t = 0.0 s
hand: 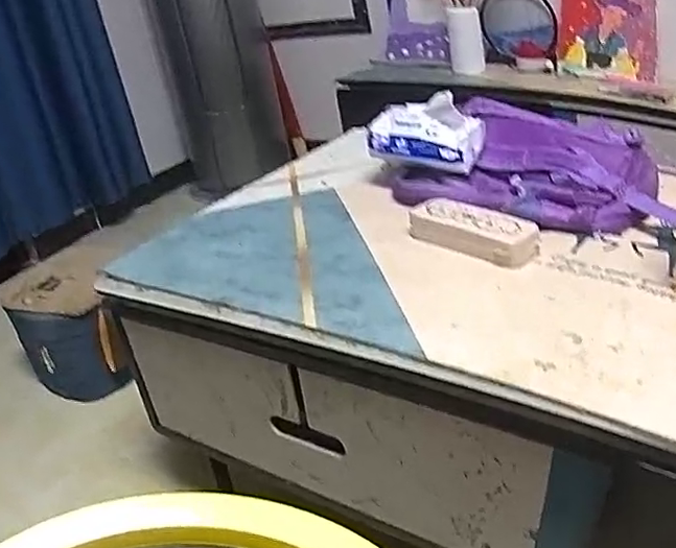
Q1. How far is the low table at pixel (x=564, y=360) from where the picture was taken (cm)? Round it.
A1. 55 centimeters

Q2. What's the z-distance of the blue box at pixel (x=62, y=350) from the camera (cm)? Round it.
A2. 125 centimeters

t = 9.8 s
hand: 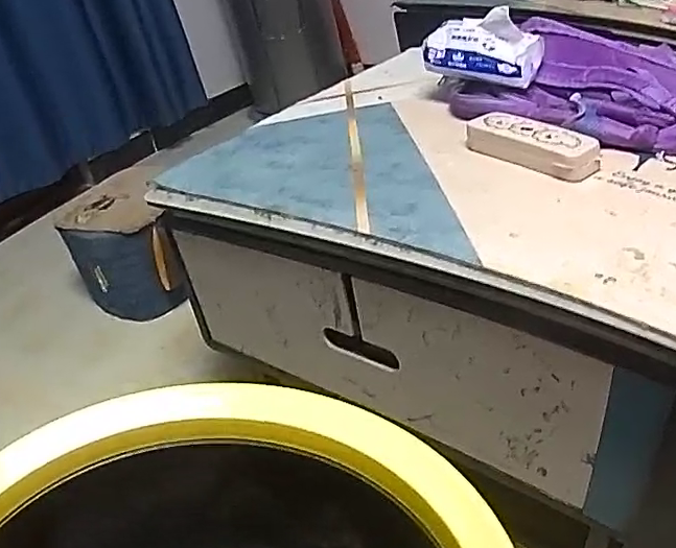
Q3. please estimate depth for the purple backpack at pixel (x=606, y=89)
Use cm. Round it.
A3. 77 centimeters

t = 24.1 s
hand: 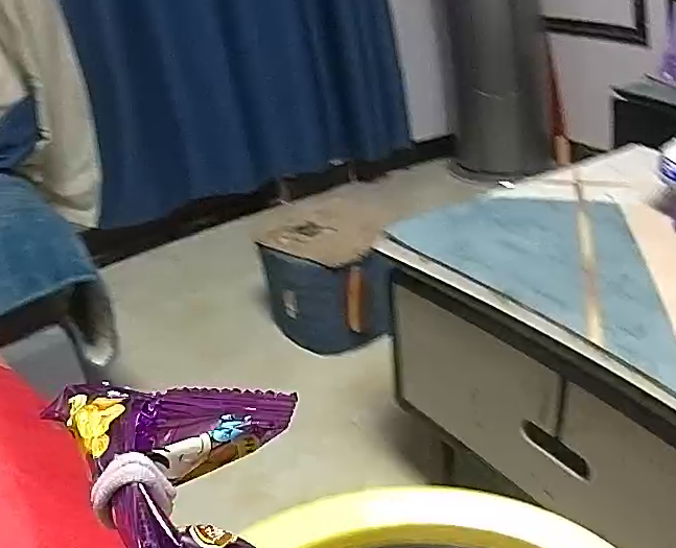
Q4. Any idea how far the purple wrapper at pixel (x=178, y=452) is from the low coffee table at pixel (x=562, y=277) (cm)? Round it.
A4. 67 centimeters

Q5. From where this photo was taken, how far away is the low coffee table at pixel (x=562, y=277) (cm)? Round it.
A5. 73 centimeters

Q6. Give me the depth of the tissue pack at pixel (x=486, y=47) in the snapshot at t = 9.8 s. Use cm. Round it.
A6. 83 centimeters

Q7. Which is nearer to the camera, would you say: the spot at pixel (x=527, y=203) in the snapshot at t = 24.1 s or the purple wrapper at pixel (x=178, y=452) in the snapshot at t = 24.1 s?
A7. The purple wrapper at pixel (x=178, y=452) in the snapshot at t = 24.1 s

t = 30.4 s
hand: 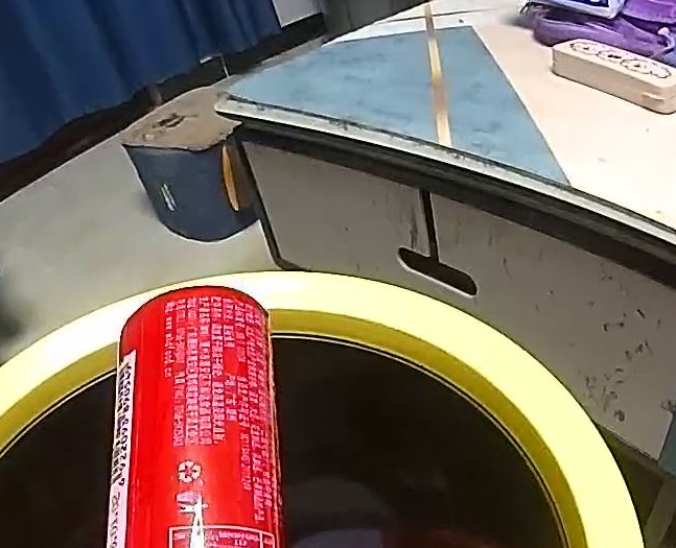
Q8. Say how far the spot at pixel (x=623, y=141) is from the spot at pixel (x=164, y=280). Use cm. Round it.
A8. 97 centimeters

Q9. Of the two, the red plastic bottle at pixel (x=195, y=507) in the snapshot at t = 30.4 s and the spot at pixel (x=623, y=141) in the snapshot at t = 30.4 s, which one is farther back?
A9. The spot at pixel (x=623, y=141) in the snapshot at t = 30.4 s

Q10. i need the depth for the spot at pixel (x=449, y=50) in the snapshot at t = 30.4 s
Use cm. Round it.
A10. 80 centimeters

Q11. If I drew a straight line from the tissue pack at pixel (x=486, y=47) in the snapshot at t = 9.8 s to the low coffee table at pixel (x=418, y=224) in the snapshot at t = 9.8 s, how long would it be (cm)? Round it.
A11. 37 centimeters

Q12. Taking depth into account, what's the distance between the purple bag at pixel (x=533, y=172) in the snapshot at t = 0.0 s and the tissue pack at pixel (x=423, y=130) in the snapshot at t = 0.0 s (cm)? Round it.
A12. 16 centimeters

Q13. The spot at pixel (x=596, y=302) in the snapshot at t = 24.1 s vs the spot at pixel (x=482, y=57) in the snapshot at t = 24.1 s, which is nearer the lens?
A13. The spot at pixel (x=596, y=302) in the snapshot at t = 24.1 s

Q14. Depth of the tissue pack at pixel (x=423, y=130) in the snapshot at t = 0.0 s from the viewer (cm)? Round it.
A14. 90 centimeters

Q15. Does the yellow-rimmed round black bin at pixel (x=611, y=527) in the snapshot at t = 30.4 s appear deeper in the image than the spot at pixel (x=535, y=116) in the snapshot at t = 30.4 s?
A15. No

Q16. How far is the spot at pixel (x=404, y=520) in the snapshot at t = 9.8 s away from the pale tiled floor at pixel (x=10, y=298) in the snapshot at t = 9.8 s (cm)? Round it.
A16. 160 centimeters

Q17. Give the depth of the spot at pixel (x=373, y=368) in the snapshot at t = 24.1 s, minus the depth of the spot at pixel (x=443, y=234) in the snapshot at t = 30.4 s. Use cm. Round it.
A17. 69 centimeters

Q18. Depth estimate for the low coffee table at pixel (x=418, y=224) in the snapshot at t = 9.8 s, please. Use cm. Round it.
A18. 62 centimeters

